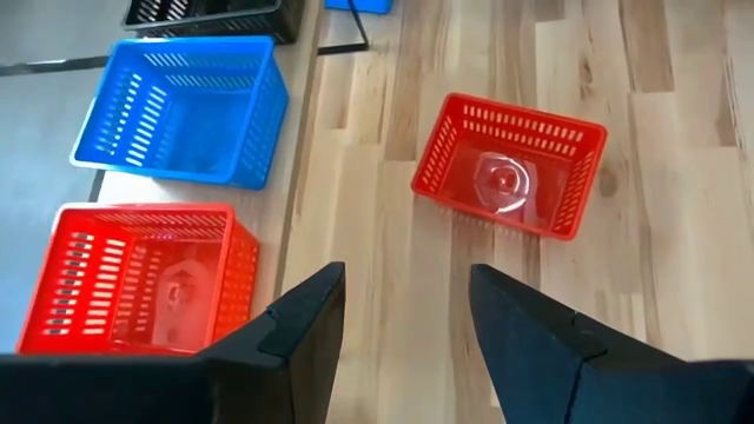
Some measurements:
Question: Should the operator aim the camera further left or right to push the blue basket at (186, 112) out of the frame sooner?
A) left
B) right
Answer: B)

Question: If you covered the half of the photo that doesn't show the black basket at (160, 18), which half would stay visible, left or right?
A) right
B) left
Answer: B)

